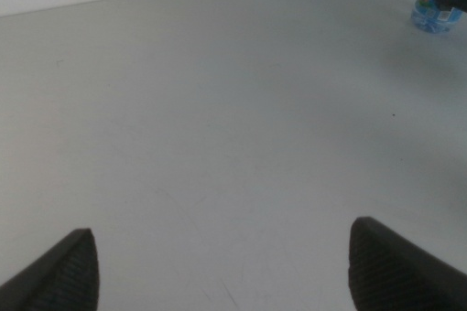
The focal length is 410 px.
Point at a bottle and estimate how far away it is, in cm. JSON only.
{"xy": [435, 19], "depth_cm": 58.3}
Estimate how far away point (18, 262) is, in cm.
36.2
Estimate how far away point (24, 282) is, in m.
0.085
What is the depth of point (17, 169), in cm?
42.3
